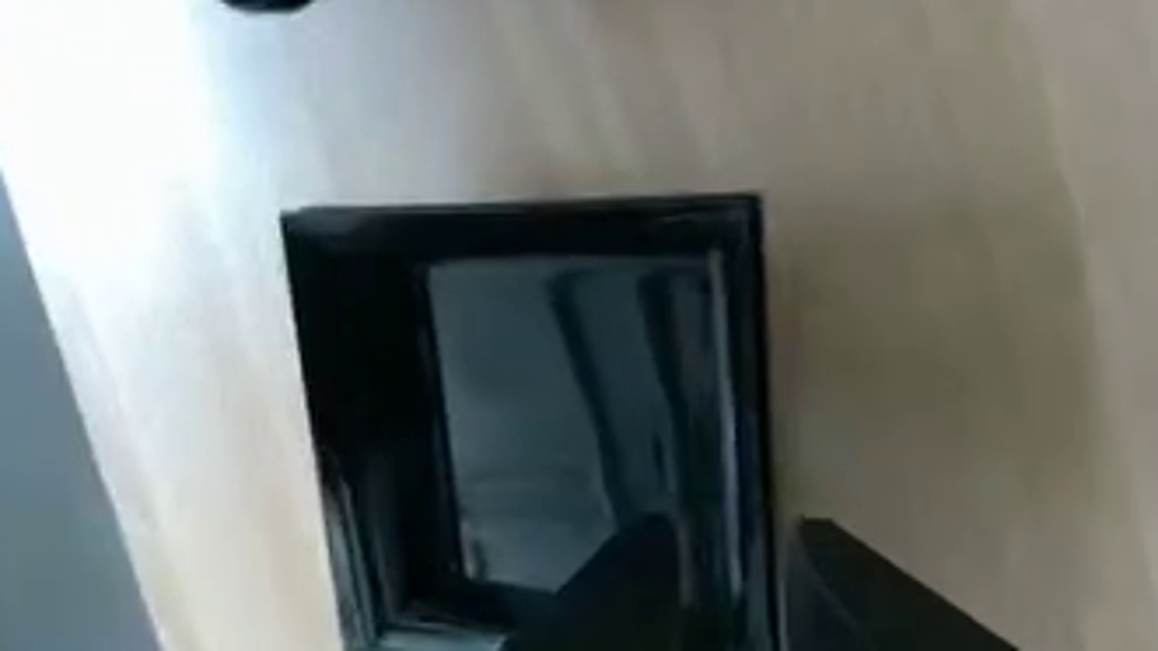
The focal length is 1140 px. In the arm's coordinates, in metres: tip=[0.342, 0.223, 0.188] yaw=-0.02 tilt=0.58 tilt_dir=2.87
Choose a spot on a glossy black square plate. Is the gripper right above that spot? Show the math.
Glossy black square plate: pixel (533, 425)
Going straight down, the gripper lands at: (849, 509)
Gap right in the image ≈ -0.034 m
Gap up in the image ≈ 0.008 m
Image right, in the arm's axes = (cos(yaw), sin(yaw)) = (cos(-0.02), sin(-0.02)) = (1.000, -0.020)
Image up, in the arm's axes = (-sin(yaw), cos(yaw)) = (0.020, 1.000)
Move = gap right * image right + gap up * image up = -0.034 * (1.000, -0.020) + 0.008 * (0.020, 1.000) = (-0.034, 0.009) m
Goal = tip + move = (0.342, 0.223) + (-0.034, 0.009) = (0.308, 0.232) m
Distance to move = sqrt((-0.034)^2 + 0.009^2) = 0.035 m
Lined up (within 0.02 m)? 0.035 >= 0.02, so no
